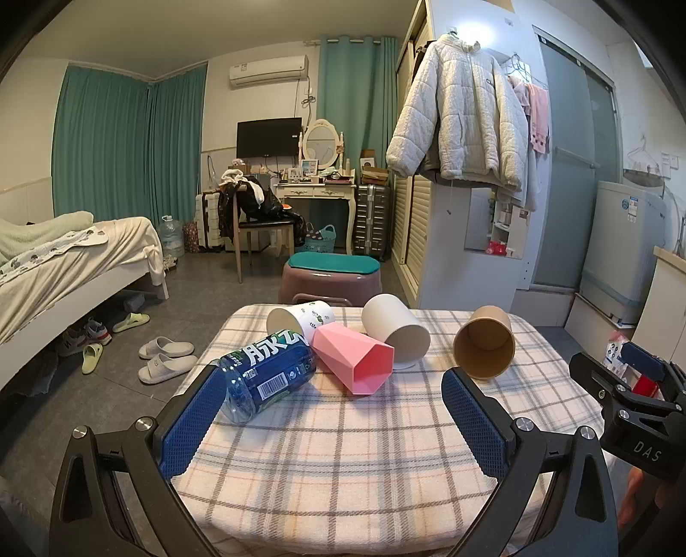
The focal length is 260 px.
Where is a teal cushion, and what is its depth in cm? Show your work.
Location: (334, 263)
Edge pixels: (289, 259), (379, 266)
Size in the image = sqrt((379 - 289)^2 + (266 - 259)^2) = 90 px
True size: about 30.6 cm
Depth = focal length * true size / size in the image = 260 * 30.6 / 90 = 88.4 cm
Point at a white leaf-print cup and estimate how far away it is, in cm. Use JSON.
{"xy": [299, 319], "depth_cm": 33.0}
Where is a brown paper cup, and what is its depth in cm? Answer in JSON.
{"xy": [484, 342], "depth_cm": 35.4}
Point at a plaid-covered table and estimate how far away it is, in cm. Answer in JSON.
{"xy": [365, 449], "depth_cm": 22.2}
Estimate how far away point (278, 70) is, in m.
2.001
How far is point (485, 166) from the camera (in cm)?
87.3
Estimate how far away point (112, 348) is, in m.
1.034
